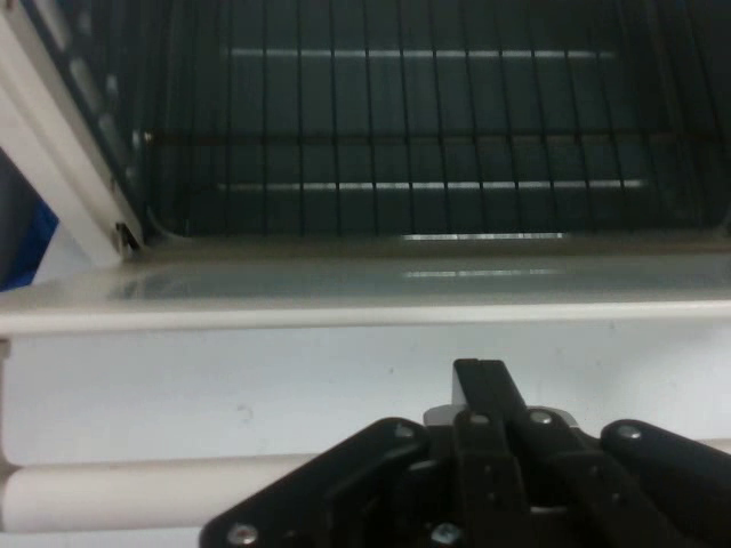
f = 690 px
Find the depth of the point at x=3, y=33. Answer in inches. Looks like 9.1 inches.
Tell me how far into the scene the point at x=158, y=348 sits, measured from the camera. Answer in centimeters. Estimated at 46.1 centimeters.
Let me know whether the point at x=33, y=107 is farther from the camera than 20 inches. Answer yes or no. No
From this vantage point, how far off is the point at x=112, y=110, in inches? About 14.2 inches from the camera.
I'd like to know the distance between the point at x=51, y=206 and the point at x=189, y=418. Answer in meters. I get 0.170 meters.
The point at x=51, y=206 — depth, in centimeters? 33.8 centimeters, roughly.
